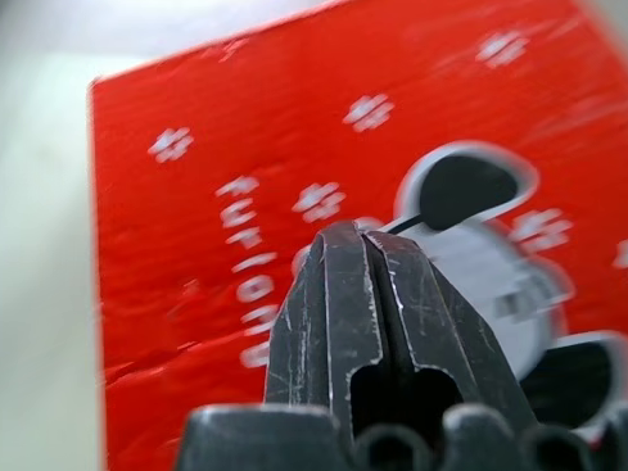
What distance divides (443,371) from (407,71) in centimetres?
10.5

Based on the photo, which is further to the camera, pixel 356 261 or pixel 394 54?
pixel 394 54

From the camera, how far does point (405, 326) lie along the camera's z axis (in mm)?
68

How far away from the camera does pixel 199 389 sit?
120mm

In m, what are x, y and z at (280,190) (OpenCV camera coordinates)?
(-0.009, -0.012, 0.138)

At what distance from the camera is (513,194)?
0.409 ft

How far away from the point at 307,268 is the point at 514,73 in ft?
0.312

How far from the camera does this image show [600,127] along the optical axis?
13.0cm

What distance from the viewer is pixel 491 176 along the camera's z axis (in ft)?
0.418

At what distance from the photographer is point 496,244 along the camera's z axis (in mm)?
122

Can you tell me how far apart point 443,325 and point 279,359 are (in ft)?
0.074

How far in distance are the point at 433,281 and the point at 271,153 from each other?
0.265 feet

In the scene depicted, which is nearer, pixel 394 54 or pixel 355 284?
pixel 355 284

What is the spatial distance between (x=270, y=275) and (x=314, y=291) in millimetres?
56

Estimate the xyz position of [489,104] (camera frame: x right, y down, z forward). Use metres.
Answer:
(0.047, -0.035, 0.135)

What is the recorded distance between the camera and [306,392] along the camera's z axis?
0.201 ft

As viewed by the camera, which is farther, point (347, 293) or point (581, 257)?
point (581, 257)

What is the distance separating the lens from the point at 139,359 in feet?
0.414

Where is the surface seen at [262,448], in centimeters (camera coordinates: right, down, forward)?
(-0.5, 2.0, 4.9)

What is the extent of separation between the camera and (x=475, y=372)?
6.3cm
